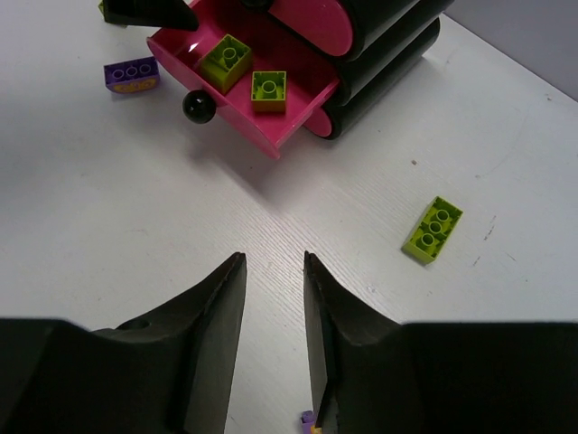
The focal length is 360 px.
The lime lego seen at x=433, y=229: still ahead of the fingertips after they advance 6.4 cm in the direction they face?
yes
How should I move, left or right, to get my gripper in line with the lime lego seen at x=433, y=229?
right
